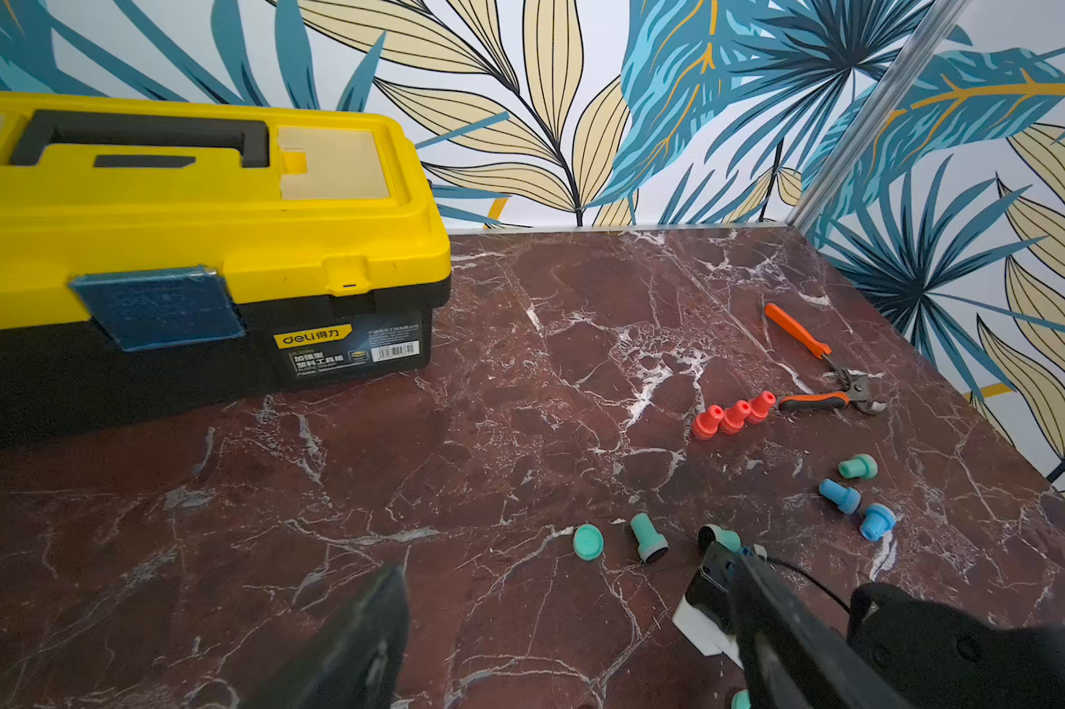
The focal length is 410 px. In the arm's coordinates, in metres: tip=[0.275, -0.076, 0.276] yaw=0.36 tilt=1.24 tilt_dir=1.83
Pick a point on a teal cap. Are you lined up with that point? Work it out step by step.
Teal cap: pixel (589, 538)
Going straight down, the gripper lands at: (467, 695)
Gap right in the image ≈ 0.089 m
Gap up in the image ≈ 0.102 m
Image right, in the arm's axes = (cos(yaw), sin(yaw)) = (cos(0.36), sin(0.36)) = (0.936, 0.352)
Image up, in the arm's axes = (-sin(yaw), cos(yaw)) = (-0.352, 0.936)
Move = gap right × image right + gap up × image up = 0.089 × (0.936, 0.352) + 0.102 × (-0.352, 0.936) = (0.047, 0.127) m
New position = tip + move = (0.275, -0.076) + (0.047, 0.127) = (0.322, 0.051) m
Length of the move = √(0.047² + 0.127²) = 0.135 m
Lined up (within 0.02 m)? 0.135 ≥ 0.02, so no
